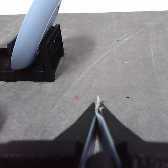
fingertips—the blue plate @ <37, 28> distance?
0.199 m
